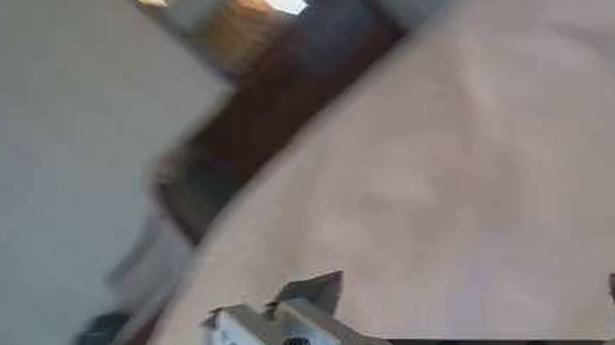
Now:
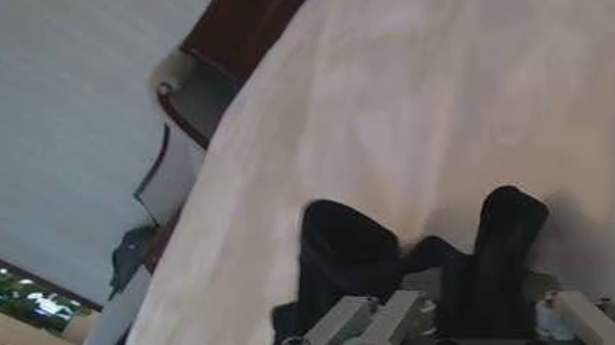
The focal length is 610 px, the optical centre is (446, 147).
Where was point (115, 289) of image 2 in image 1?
out of view
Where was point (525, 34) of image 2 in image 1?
[513, 248]
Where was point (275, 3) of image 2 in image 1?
[281, 109]
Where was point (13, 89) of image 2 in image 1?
[9, 161]
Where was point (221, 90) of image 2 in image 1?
[215, 185]
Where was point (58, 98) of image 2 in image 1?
[51, 174]
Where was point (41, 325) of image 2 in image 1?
out of view
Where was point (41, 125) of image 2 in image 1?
[28, 199]
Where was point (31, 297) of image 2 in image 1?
out of view
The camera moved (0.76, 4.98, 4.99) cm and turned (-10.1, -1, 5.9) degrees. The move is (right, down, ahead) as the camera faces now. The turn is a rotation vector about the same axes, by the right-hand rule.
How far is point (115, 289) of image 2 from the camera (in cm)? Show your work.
Same point in image 1: out of view, so can't triangulate
Depth by eye ≈ 351.4 cm
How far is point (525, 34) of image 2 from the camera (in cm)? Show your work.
Same point in image 1: (513, 248)
Lens distortion: small
With the camera's turn undone = (513, 248) rotated by (10.1, 1, -5.9) degrees = (527, 132)
Disparity in y = 132 - 34 = 98 px
Pixels from centre = 132 - 147 = -15 px
Depth = (focal length · move down - pixels from centre · move ahead) / disparity = (610 · 4.98 - (-15) · 4.99) / 98 = (3037.8 - (-74.85)) / 98 = 3112.65 / 98 = 31.8 cm
